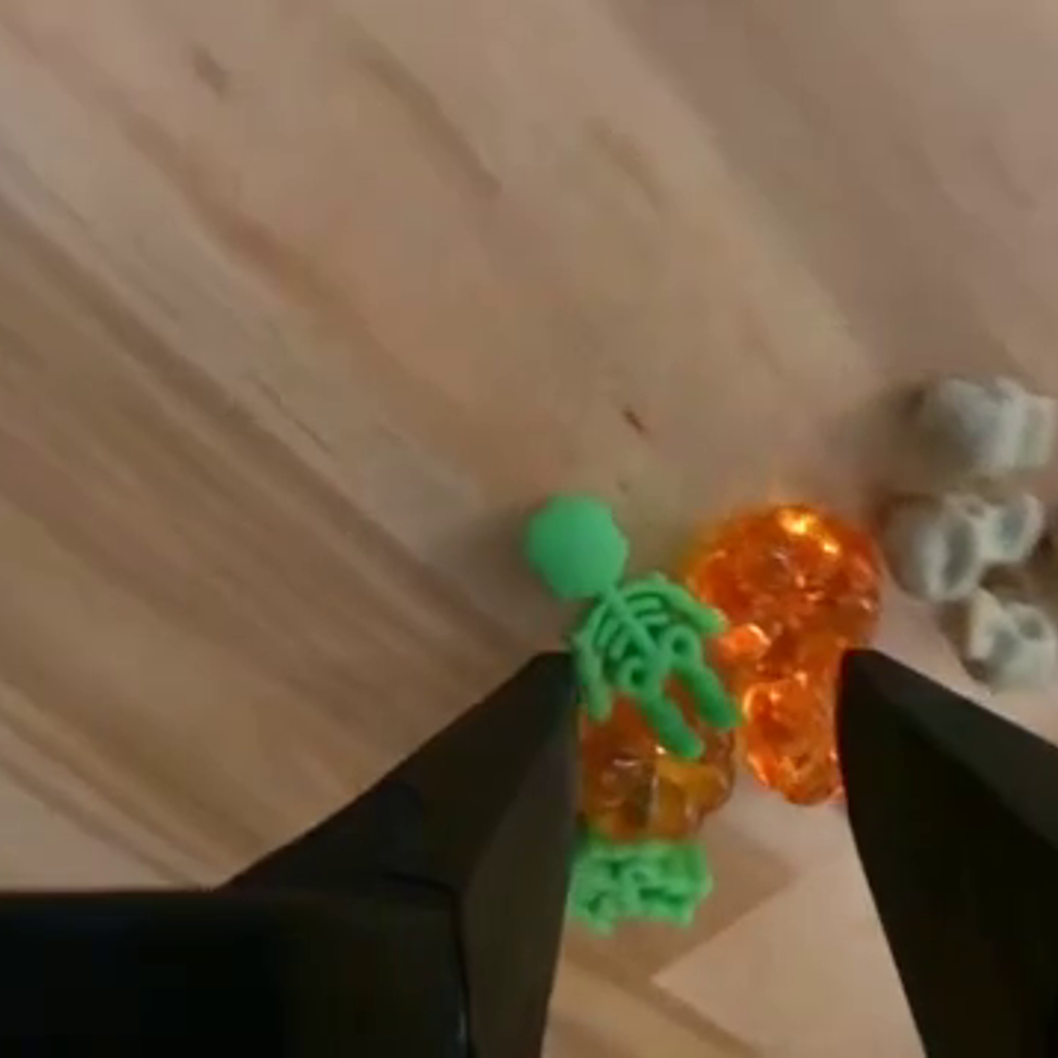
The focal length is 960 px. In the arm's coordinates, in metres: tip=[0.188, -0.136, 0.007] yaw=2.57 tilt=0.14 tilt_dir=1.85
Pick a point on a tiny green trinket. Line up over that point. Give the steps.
Tiny green trinket: pixel (648, 625)
Spot straight below the gripper: (709, 646)
Error right in the picture ≈ -0.007 m
Error up in the picture ≈ 0.002 m
Picture right, in the arm's axes = (cos(yaw), sin(yaw)) = (cos(2.57), sin(2.57)) = (-0.841, 0.541)
Picture up, in the arm's axes = (-sin(yaw), cos(yaw)) = (-0.541, -0.841)
Move = error right * picture right + error up * picture up = -0.007 * (-0.841, 0.541) + 0.002 * (-0.541, -0.841) = (0.005, -0.005) m
New position = tip + move = (0.188, -0.136) + (0.005, -0.005) = (0.193, -0.141) m
Distance to move = sqrt(0.005^2 + (-0.005)^2) = 0.007 m
Lined up before the move (within 0.02 m)? 0.007 < 0.02, so yes
